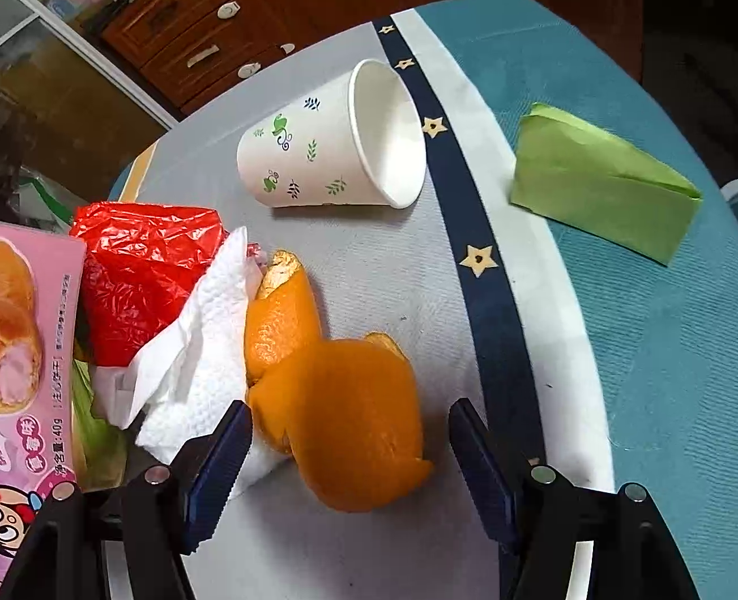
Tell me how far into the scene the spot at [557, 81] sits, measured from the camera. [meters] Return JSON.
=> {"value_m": 0.167}
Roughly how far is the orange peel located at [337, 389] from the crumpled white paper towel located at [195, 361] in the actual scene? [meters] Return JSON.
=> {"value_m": 0.063}
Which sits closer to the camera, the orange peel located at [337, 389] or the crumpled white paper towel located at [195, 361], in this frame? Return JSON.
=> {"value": "orange peel"}
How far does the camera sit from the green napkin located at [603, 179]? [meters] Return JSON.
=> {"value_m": 0.103}
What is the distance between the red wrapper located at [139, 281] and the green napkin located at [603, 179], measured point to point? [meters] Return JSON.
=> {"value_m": 0.196}
